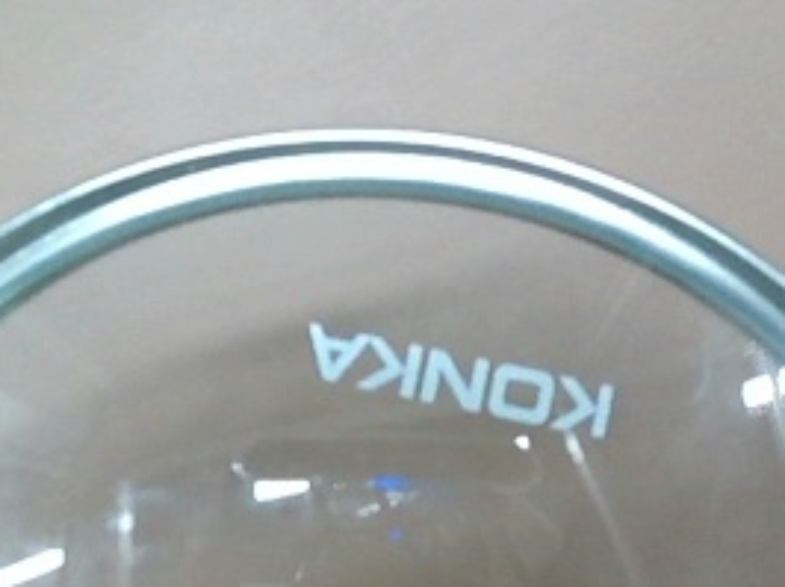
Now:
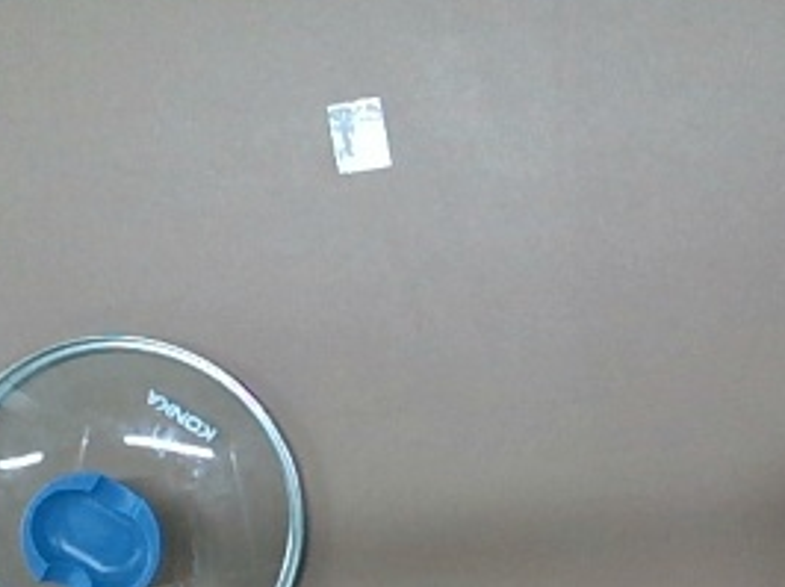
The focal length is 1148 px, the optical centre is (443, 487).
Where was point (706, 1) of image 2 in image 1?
out of view
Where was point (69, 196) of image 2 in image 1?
out of view
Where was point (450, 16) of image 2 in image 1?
out of view
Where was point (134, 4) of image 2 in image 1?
out of view
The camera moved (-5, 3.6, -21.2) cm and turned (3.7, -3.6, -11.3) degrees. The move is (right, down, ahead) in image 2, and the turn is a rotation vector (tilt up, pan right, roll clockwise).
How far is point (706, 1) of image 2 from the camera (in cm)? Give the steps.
In image 1: out of view, so can't triangulate
Depth ≈ 50.2 cm
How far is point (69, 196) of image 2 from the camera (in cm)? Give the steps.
In image 1: out of view, so can't triangulate
Depth ≈ 52.0 cm
